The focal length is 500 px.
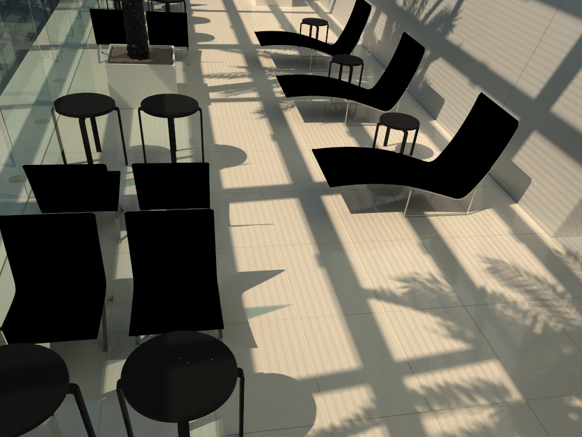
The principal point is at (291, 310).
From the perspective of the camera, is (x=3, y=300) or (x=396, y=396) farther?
(x=3, y=300)

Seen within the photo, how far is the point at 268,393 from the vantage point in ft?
12.6

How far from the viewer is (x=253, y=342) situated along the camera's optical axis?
423 centimetres

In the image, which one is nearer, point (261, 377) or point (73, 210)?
point (261, 377)

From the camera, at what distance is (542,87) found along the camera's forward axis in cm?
619

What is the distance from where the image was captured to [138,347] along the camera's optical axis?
3.07m

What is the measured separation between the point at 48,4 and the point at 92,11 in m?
2.03

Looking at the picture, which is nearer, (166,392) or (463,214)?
(166,392)

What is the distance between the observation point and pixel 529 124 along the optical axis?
6325mm

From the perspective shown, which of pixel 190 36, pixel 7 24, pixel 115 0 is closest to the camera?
pixel 7 24

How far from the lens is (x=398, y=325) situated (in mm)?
4530

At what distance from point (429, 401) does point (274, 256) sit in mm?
2186

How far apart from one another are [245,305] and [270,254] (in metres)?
0.83

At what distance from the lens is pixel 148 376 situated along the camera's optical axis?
2904mm

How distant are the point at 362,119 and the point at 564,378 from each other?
5.49 m

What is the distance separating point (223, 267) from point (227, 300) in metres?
0.50

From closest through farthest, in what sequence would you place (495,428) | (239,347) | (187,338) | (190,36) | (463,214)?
(187,338) < (495,428) < (239,347) < (463,214) < (190,36)

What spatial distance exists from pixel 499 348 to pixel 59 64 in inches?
282

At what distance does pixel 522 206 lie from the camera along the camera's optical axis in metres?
6.32

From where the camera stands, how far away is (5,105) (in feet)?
16.1

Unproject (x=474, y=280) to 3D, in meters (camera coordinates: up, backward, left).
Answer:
(0.32, -5.12, -1.90)

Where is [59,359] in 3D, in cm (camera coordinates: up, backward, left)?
(-29, -295, 137)

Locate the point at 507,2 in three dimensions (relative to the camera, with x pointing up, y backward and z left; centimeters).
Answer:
(431, -693, -303)
